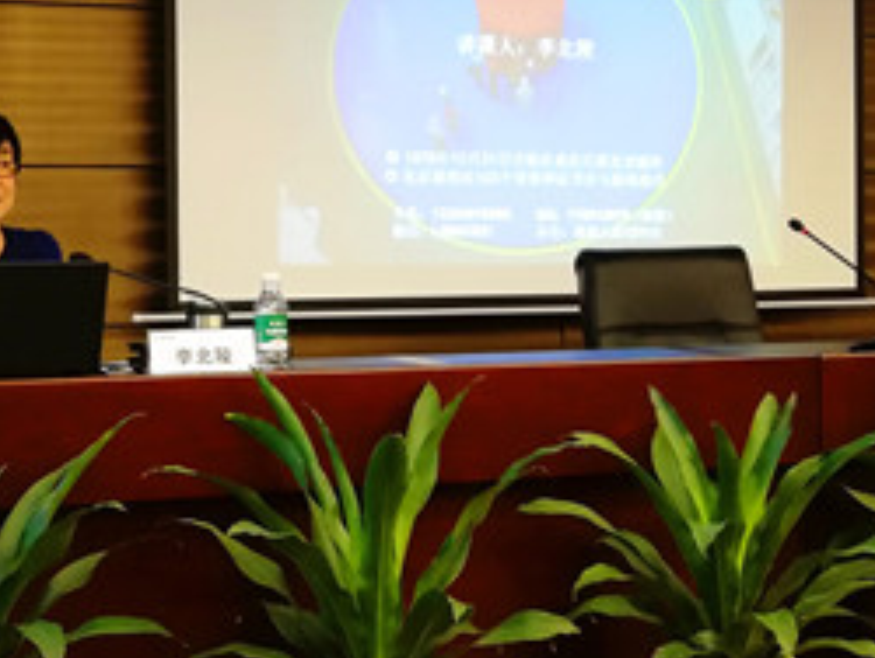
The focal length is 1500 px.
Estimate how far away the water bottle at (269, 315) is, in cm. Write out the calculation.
Edges: (268, 274), (273, 368)
True size ~ 18.0 cm
Size in pixels = sqrt((273 - 268)**2 + (368 - 274)**2) = 94 px
Depth = focal length * true size / size in pixels = 1500 * 18.0 / 94 = 287.2 cm
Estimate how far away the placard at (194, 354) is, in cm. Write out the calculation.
Edges: (145, 353), (256, 349)
True size ~ 20.5 cm
Size in pixels = sqrt((256 - 145)**2 + (353 - 349)**2) = 111 px
Depth = focal length * true size / size in pixels = 1500 * 20.5 / 111 = 277.0 cm
